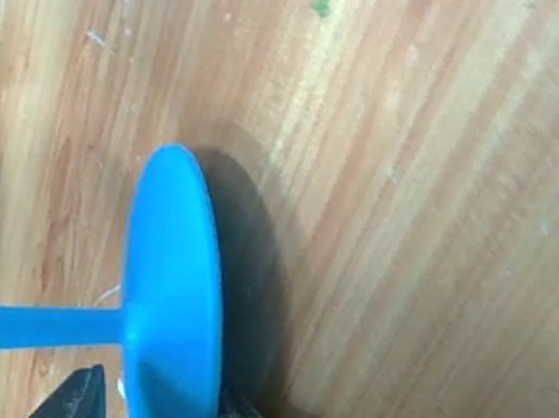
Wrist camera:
- I need to know if the spot at pixel (434, 195) is closer than 20 centimetres to the camera.
- Yes.
- What distance is the spot at pixel (461, 103) from the camera at?
- 10.4 centimetres.
- For this image, determine the depth of the spot at pixel (35, 56).
- 25.6 centimetres.
- What distance separates the spot at pixel (357, 155) from the spot at pixel (434, 195)?
- 1.7 centimetres.
- From the spot at pixel (278, 49), how far is the spot at pixel (56, 153)?
- 12.1 centimetres.
